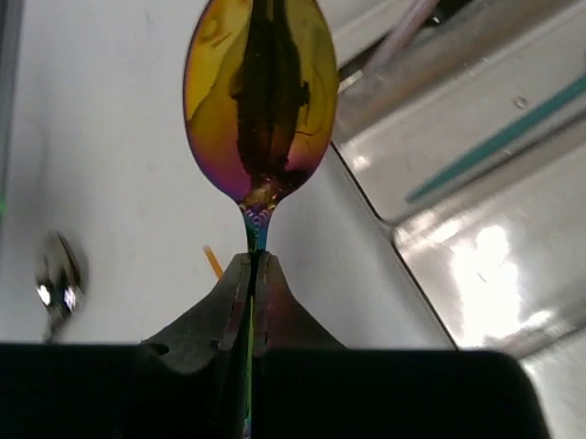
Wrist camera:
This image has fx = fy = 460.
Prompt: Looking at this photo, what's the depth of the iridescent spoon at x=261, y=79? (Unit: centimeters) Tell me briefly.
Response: In this image, the depth of the iridescent spoon at x=261, y=79 is roughly 11.7 cm.

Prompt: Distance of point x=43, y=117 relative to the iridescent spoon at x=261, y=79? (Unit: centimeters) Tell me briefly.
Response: Measured in 3D, the distance from the iridescent spoon at x=261, y=79 to point x=43, y=117 is 34.0 cm.

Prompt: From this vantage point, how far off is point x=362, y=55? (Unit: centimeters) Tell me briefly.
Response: Point x=362, y=55 appears at a camera distance of 31.5 cm.

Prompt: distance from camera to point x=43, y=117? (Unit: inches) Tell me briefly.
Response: Point x=43, y=117 lies at roughly 15.1 in from the camera.

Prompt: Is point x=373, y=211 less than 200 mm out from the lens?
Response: No

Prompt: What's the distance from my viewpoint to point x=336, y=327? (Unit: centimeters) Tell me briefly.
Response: Point x=336, y=327 sits 28.4 cm from the camera.

